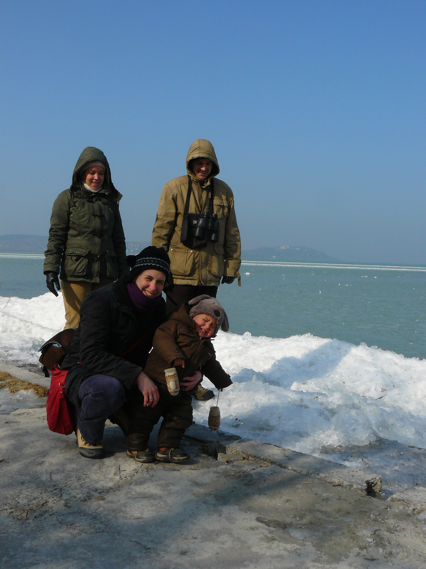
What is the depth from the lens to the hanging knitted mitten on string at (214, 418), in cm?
313.5
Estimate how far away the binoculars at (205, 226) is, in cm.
435.9
